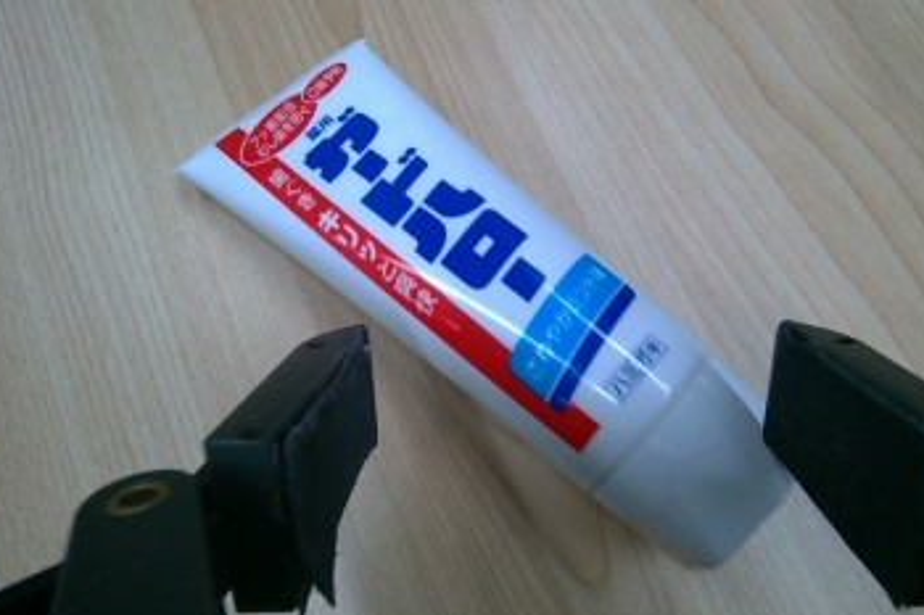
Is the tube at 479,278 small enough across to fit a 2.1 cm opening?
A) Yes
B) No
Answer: B
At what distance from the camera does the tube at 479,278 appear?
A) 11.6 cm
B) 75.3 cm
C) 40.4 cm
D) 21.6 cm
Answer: A
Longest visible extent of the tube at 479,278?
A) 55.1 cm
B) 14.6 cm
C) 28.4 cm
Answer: B
